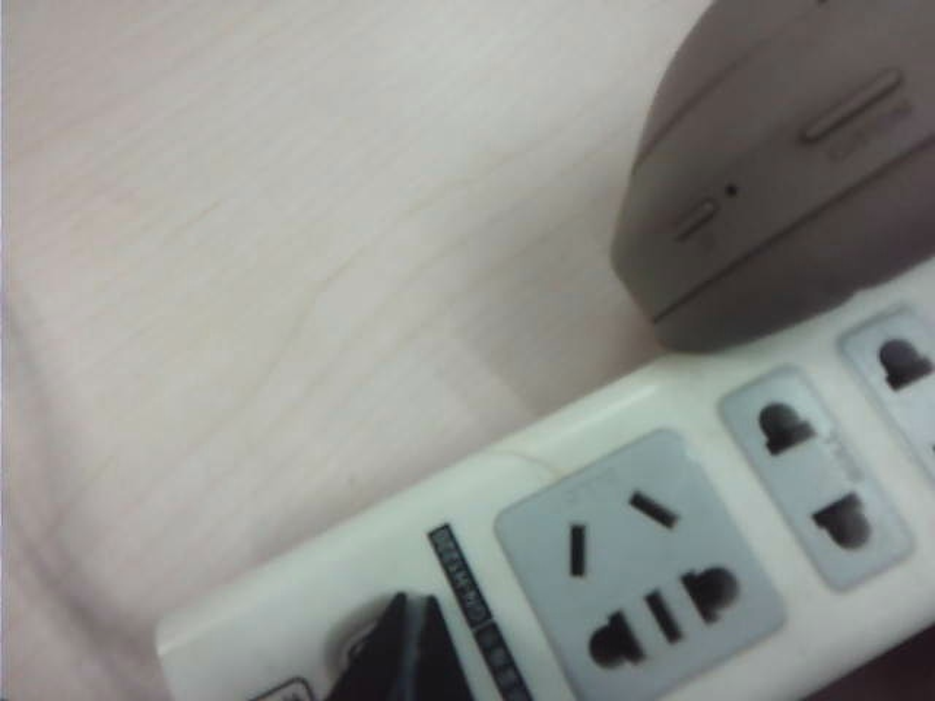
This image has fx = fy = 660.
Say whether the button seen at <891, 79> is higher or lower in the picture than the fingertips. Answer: The button seen at <891, 79> is higher in the picture.
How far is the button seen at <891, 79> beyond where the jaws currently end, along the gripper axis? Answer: Close to 0.006 meters.
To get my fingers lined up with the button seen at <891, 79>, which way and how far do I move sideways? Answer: 0.050 meters right or so.
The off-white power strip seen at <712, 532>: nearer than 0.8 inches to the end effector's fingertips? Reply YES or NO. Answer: NO
